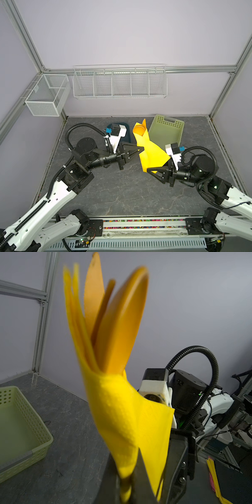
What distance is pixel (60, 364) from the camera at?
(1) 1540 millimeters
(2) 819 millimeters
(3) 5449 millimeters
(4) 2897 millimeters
(2)

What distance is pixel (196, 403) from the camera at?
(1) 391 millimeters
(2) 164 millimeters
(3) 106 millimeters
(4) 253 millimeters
(4)

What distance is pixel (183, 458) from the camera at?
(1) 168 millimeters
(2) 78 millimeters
(1)

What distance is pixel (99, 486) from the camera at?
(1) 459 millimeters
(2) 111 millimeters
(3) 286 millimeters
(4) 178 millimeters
(1)

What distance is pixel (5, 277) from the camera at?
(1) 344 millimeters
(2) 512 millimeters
(2)

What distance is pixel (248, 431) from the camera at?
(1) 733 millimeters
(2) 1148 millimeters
(2)

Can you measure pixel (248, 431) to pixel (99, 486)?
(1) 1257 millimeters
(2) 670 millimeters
(1)

